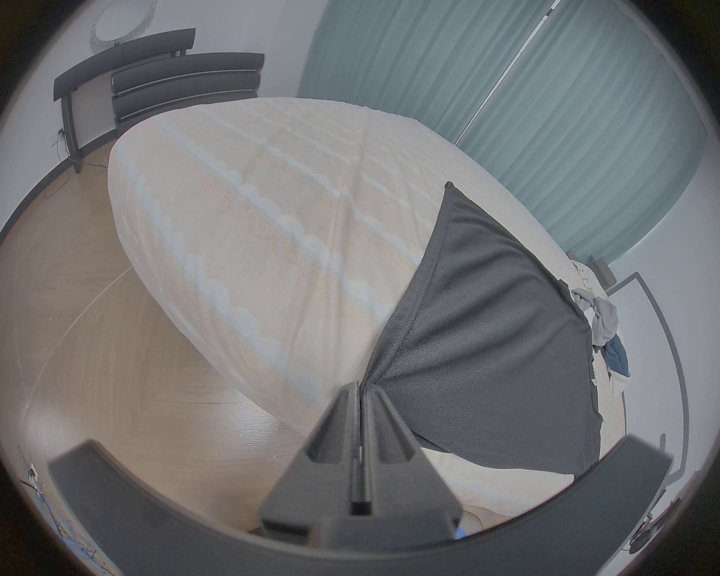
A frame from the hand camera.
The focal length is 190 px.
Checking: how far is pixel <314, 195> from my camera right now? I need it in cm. 17.4
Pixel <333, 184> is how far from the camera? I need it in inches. 7.7
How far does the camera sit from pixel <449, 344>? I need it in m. 0.141
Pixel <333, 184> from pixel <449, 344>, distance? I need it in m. 0.193
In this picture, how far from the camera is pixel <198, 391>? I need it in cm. 34.6
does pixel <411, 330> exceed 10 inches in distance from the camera No
